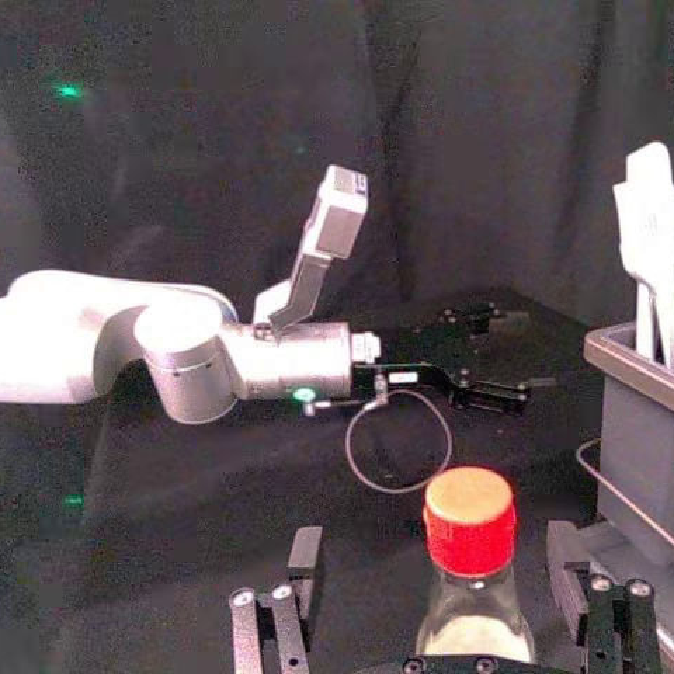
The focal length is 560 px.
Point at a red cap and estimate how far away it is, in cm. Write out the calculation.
Location: (469, 501)
Edges: (469, 466), (469, 575)
Size in the image = 575 − 466 = 109 px
Physical size ≈ 3.5 cm
Depth = focal length × physical size / size in the image = 560 × 3.5 / 109 = 18.0 cm
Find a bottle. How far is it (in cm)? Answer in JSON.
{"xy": [475, 618], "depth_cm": 18.6}
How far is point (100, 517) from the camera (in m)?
0.45
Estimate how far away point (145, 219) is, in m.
0.73
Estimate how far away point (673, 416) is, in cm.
27.3
